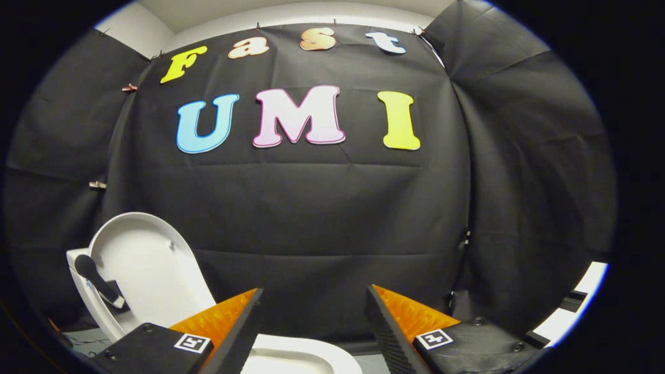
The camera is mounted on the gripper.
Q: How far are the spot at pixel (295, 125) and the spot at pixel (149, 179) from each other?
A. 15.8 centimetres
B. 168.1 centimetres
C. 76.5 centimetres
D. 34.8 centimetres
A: C
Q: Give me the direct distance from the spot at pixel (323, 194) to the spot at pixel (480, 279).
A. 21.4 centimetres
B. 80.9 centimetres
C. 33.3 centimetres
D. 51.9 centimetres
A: B
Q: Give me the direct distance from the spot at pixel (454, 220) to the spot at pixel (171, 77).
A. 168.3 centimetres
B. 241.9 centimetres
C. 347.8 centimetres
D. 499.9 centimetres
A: A
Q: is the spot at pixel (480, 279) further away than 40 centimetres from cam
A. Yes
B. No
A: A
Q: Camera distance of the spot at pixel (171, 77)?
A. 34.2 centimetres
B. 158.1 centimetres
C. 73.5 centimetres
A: C
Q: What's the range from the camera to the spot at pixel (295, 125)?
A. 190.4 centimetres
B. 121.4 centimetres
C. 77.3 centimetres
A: C
